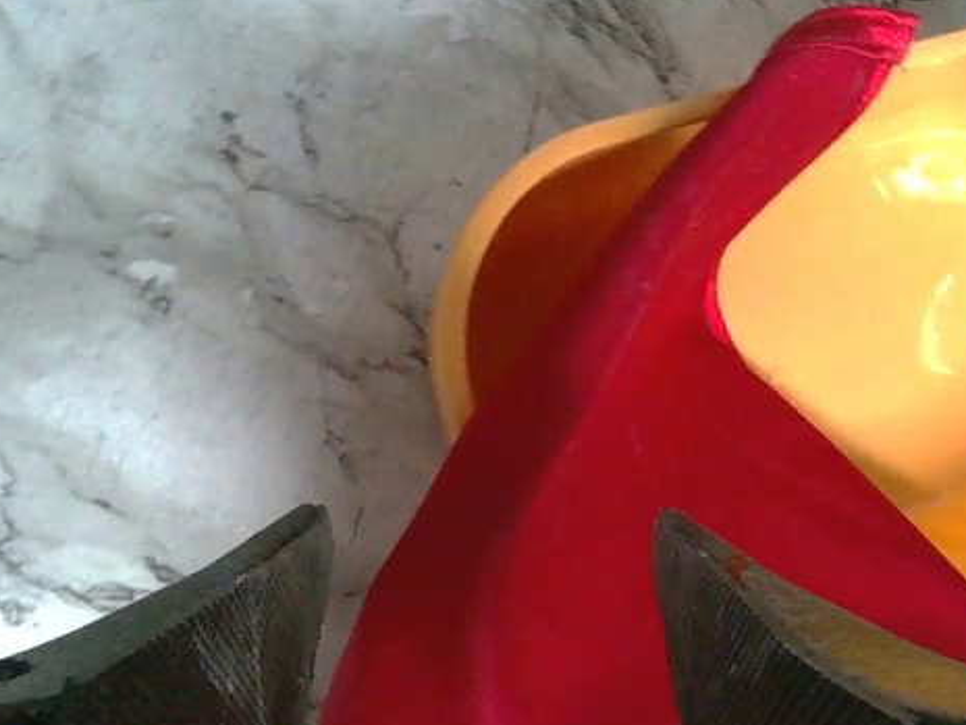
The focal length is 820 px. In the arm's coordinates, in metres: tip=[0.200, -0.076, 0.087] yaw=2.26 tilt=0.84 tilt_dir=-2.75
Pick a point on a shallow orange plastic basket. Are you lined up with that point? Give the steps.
Shallow orange plastic basket: pixel (948, 289)
Where the gripper would land if lowered straight down: (457, 519)
Error right in the image: about 0.203 m
Error up in the image: about 0.054 m
Image right, in the arm's axes = (cos(yaw), sin(yaw)) = (cos(2.26), sin(2.26)) = (-0.636, 0.772)
Image up, in the arm's axes = (-sin(yaw), cos(yaw)) = (-0.772, -0.636)
Move = error right * image right + error up * image up = 0.203 * (-0.636, 0.772) + 0.054 * (-0.772, -0.636) = (-0.171, 0.122) m
New position = tip + move = (0.200, -0.076) + (-0.171, 0.122) = (0.029, 0.046) m
Length of the move = sqrt((-0.171)^2 + 0.122^2) = 0.210 m
Lined up (within 0.02 m)? 0.210 >= 0.02, so no
